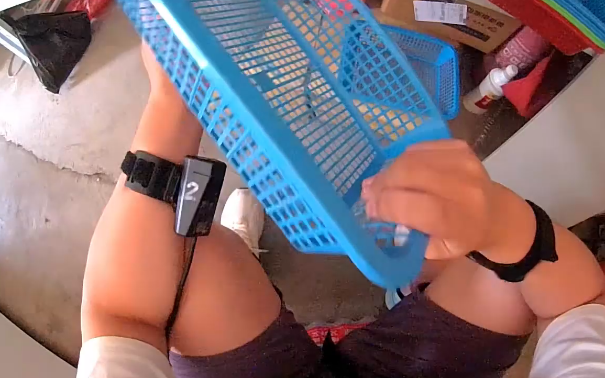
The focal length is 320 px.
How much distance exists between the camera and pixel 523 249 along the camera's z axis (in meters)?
0.224

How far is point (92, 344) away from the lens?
22.0 centimetres

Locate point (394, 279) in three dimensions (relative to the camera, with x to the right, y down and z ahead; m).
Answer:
(0.041, 0.040, 0.134)

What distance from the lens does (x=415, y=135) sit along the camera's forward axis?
290 millimetres

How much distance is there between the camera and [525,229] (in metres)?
0.221

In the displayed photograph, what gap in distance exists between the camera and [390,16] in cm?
69.3

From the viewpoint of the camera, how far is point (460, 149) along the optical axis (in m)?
0.195

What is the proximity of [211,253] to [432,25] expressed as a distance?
0.747 metres

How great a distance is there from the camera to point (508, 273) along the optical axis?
242 millimetres

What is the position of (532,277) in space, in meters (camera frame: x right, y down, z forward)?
(0.255, 0.098, 0.279)

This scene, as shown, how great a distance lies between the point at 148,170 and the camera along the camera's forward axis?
10.06 inches

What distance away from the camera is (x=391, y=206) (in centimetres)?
16.8

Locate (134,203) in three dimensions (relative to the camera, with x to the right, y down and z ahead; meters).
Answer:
(-0.146, 0.013, 0.253)
